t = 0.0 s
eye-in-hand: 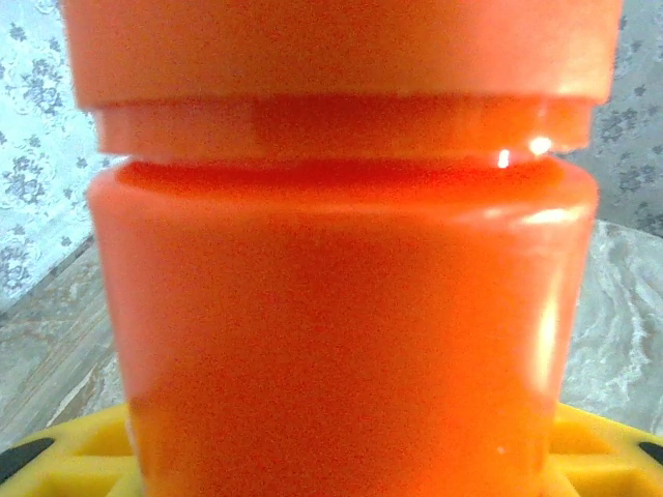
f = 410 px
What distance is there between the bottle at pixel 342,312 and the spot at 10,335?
0.457m

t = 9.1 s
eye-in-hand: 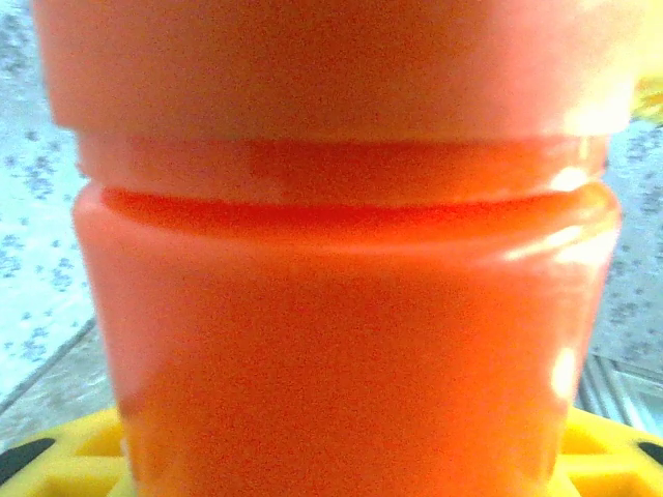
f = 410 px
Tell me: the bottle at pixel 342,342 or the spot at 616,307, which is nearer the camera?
Looks like the bottle at pixel 342,342.

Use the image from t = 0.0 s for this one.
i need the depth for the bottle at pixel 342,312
0.045m or so.

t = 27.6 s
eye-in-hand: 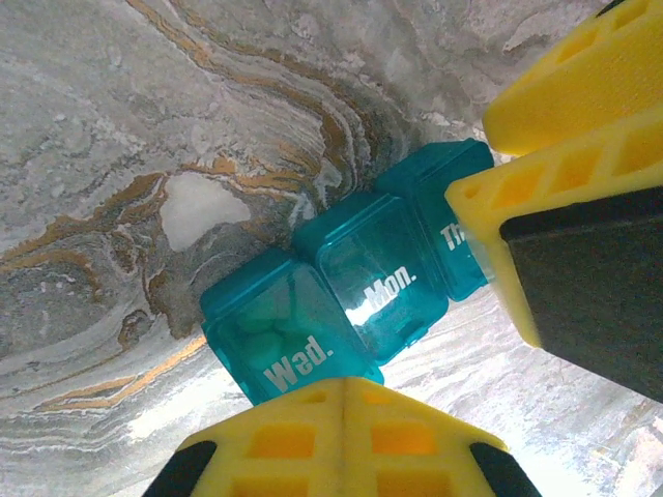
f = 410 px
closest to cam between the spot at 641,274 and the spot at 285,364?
The spot at 641,274 sits closer.

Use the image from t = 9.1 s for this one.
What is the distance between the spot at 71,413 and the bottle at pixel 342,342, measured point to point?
About 0.535m apart.

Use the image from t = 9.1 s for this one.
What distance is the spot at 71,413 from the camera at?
0.454m from the camera.

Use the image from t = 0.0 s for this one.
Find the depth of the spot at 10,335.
0.377m or so.

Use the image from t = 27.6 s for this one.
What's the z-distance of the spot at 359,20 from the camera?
I'd say 0.109m.

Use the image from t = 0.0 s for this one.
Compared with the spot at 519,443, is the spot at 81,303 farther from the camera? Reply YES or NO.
YES

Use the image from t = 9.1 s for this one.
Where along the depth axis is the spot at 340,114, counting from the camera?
0.044m.

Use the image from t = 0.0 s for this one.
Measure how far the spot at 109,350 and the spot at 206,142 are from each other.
Roughly 0.396m.

